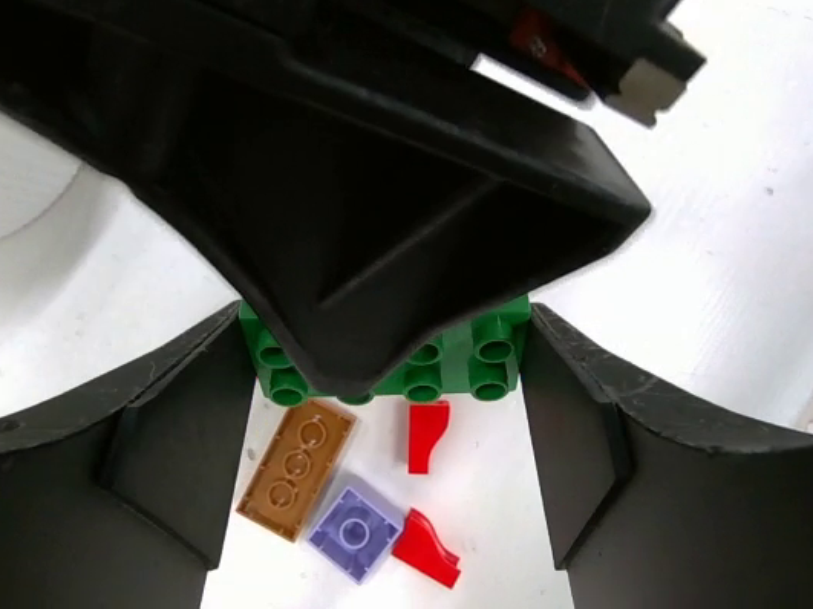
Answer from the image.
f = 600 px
<question>If you measured from the camera, would the purple lego at pixel [360, 528] or the dark green lego at pixel [475, 357] be closer?</question>
<answer>the dark green lego</answer>
<question>The purple lego at pixel [360, 528] less wide than 0.5 in?</question>
<answer>no</answer>
<question>Guess how far the red lego at pixel [417, 548] is from the lens.</question>
<answer>about 10.7 in</answer>
